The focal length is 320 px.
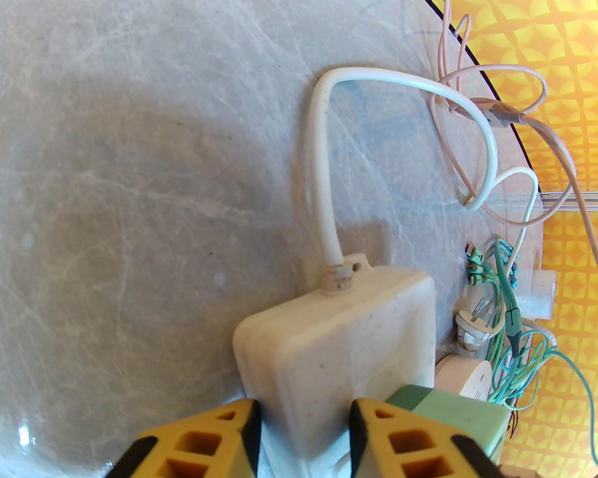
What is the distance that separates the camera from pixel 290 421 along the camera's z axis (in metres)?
0.08

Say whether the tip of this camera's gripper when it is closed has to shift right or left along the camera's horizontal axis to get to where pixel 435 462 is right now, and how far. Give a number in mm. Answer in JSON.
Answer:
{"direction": "right", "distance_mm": 38}

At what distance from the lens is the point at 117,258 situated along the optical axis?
0.08 m

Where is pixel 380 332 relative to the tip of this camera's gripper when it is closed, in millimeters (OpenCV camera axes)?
(33, -19, 6)

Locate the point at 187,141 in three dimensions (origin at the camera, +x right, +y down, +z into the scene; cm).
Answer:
(-3.3, -3.3, 8.7)

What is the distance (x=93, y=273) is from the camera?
7.1cm

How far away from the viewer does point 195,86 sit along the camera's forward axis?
0.285 feet

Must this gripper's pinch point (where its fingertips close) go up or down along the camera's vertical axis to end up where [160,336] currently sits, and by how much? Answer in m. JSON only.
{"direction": "up", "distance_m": 0.020}

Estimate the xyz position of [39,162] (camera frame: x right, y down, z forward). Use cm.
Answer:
(-7.0, -2.4, 5.9)

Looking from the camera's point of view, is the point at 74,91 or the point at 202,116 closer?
the point at 74,91

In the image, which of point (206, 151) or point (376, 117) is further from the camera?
point (376, 117)

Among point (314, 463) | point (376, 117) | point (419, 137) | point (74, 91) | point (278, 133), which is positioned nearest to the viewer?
point (74, 91)

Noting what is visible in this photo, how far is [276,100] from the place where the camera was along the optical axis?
0.11 m

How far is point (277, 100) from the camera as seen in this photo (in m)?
0.11

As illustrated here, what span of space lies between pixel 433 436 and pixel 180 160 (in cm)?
10.3

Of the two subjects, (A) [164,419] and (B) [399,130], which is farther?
(B) [399,130]

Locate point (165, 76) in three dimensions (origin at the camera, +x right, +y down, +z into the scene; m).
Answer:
(-0.041, -0.055, 0.080)

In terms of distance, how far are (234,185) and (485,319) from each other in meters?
0.26

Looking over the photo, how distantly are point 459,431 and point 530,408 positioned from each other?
2.517 ft

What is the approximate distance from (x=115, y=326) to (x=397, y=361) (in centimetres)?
9.5

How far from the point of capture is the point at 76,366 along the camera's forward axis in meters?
0.07

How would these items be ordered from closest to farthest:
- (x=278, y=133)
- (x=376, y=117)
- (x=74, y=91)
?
(x=74, y=91) < (x=278, y=133) < (x=376, y=117)

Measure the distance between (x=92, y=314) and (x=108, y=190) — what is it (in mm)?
35

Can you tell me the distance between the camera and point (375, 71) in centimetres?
12.8

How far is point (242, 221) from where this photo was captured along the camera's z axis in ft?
0.33

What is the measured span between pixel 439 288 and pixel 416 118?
0.11 meters

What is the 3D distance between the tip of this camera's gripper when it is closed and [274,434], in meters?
0.01
